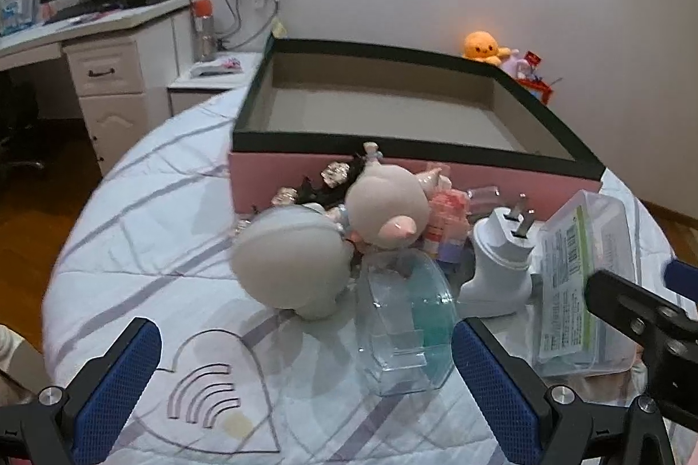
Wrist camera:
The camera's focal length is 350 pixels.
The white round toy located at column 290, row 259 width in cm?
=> about 5.1 centimeters
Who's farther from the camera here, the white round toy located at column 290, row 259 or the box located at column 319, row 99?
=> the box
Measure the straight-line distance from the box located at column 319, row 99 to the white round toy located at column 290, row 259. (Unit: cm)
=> about 26.5 centimeters
